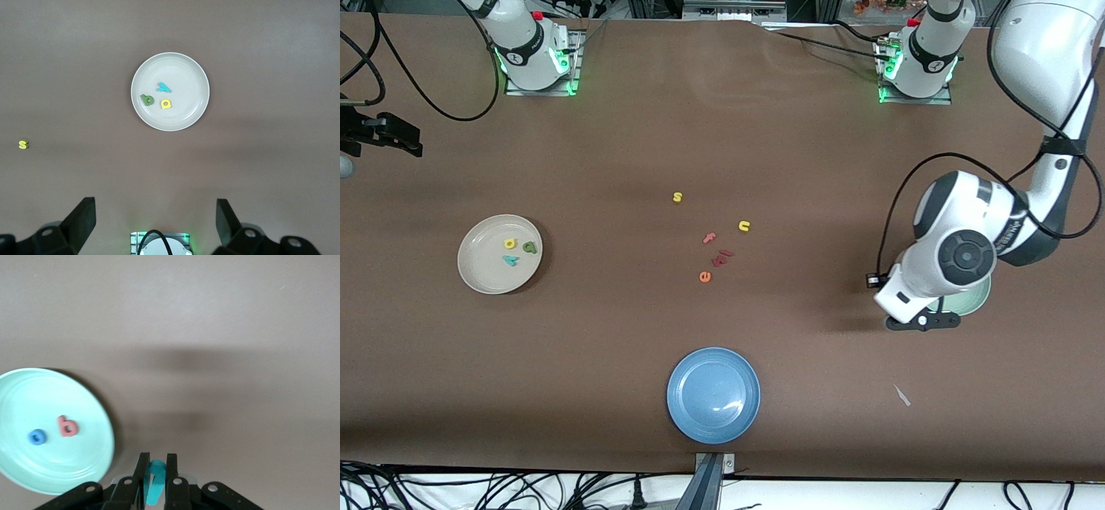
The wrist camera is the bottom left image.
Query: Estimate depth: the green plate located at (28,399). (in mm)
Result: Around 300mm
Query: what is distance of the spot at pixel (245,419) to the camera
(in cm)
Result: Around 28.9cm
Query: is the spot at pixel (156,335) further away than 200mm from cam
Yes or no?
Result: Yes
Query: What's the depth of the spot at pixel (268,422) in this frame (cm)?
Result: Around 28.8cm
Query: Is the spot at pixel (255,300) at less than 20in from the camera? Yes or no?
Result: Yes
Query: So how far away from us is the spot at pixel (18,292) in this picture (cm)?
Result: Around 27.0cm
